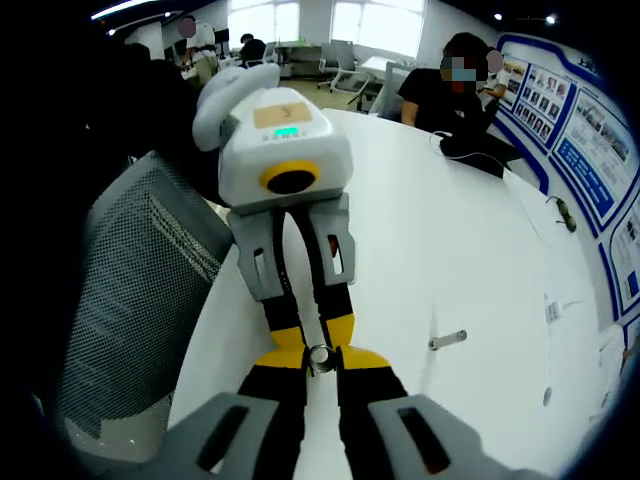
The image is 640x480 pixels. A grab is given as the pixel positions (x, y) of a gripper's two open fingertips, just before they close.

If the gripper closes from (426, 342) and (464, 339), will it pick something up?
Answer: Yes

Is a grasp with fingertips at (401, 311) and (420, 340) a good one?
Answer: No

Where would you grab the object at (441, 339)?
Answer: [[441, 358], [451, 324]]

